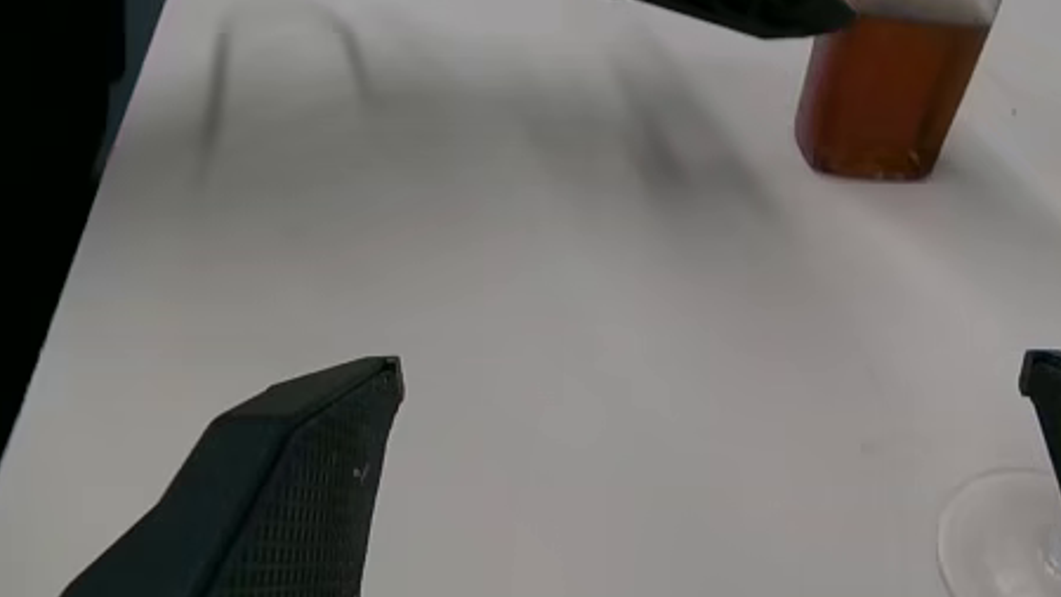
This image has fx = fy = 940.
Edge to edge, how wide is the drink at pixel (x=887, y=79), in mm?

56

